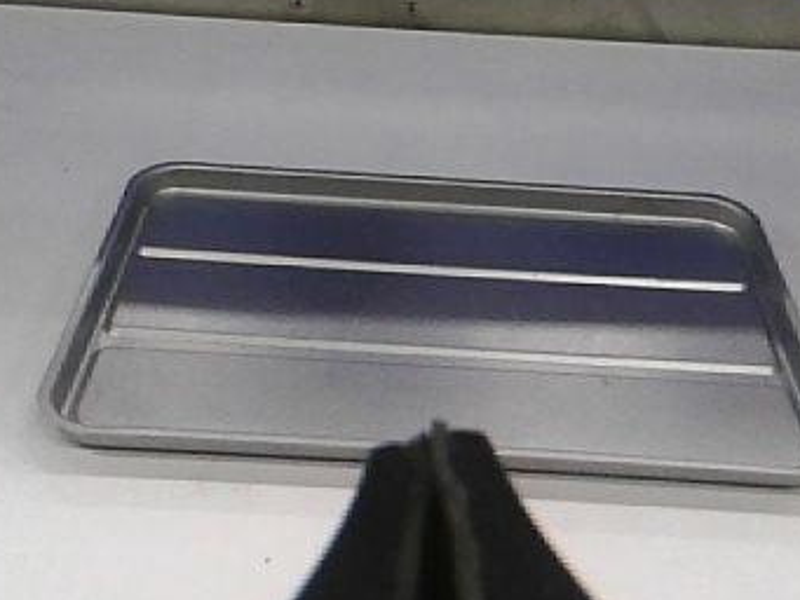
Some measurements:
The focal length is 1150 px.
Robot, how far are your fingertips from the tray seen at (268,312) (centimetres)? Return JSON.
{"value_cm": 27.3}
